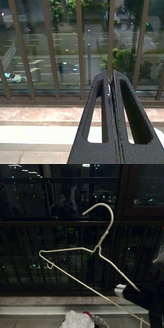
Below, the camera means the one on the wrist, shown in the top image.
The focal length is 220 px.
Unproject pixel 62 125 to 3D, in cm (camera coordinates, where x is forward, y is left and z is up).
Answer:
(109.0, 9.8, -21.7)

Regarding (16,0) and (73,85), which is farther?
(73,85)

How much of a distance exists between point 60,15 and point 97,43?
19.3 cm

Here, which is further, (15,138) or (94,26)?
(15,138)

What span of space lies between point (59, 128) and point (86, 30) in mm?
539

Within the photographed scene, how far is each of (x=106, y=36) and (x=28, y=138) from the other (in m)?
0.703

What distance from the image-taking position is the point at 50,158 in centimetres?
120.4

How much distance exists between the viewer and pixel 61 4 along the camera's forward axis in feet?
2.765

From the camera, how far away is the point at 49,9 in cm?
86.0

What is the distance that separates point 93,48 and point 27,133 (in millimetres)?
599

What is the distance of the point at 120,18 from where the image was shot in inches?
34.18

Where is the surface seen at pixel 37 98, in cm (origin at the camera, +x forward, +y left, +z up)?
(112.6, 22.8, -8.5)

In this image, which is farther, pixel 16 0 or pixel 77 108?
pixel 77 108

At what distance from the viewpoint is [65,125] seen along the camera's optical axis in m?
1.090

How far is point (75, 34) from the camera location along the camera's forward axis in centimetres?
92.2

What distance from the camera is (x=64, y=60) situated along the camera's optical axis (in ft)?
3.308

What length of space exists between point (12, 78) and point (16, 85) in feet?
0.135

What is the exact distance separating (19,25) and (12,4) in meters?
0.083

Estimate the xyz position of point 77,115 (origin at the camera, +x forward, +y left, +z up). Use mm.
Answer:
(1090, 25, -164)

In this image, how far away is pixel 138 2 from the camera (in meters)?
0.824

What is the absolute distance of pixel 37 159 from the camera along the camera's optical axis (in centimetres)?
120.3
